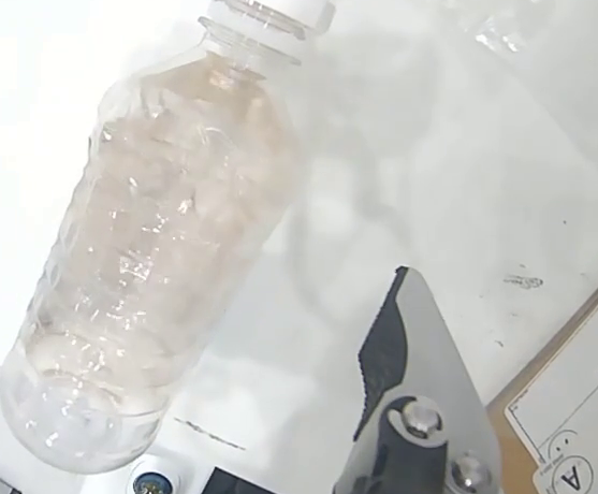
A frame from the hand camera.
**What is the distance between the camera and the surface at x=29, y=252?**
Approx. 20.6cm.

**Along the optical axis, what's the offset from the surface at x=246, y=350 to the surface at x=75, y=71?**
Approx. -5.2cm.

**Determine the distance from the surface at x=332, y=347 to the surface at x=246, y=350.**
Approx. 3.6cm.

